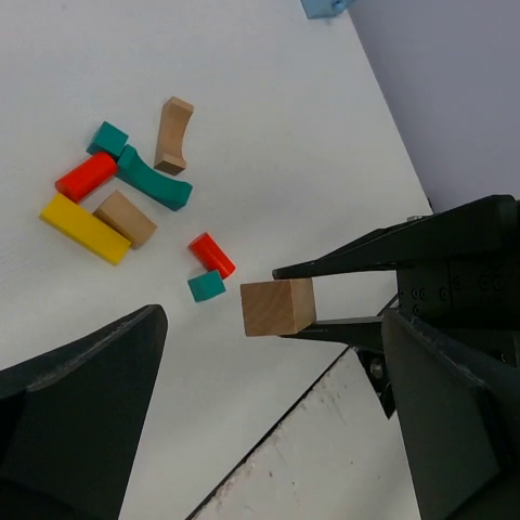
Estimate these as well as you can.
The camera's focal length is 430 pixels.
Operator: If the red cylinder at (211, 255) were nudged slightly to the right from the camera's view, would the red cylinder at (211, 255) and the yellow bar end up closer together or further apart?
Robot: further apart
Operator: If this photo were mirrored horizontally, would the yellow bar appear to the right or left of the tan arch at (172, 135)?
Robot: right
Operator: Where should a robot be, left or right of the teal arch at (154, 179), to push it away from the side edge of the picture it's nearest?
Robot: left
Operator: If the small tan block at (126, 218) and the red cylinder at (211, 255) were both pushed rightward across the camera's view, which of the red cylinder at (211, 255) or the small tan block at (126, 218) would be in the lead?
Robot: the red cylinder
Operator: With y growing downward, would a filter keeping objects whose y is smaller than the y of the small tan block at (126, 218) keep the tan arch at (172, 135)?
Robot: yes
